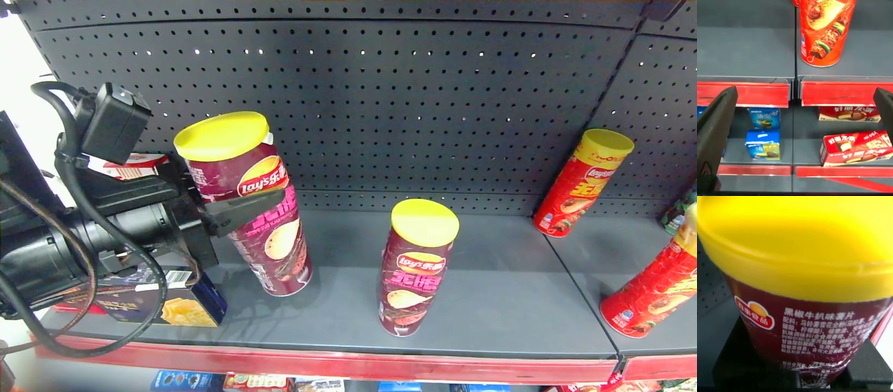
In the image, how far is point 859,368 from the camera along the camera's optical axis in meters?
0.069

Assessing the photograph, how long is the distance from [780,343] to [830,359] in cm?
1.7

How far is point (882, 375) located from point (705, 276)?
0.344 meters

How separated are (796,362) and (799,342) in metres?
0.012

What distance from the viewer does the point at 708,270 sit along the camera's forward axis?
0.337 meters

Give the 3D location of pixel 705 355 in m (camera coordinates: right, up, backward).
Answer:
(-0.166, -0.113, -0.319)

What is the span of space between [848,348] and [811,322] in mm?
18

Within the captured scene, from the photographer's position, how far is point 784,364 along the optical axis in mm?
63

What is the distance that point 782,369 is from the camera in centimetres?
6.6

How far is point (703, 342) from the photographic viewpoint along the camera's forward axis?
13.19 inches

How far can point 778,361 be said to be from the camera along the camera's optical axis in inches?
2.45

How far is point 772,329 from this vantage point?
1.96 inches

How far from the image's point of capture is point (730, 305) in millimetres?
404

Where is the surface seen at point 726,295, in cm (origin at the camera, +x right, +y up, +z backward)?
(-15.9, -0.4, -40.8)

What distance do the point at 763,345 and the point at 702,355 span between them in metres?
0.319

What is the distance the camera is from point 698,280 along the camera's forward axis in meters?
0.327

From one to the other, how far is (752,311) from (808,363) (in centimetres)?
2.7

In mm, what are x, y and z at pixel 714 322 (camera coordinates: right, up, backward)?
(-171, -60, -368)
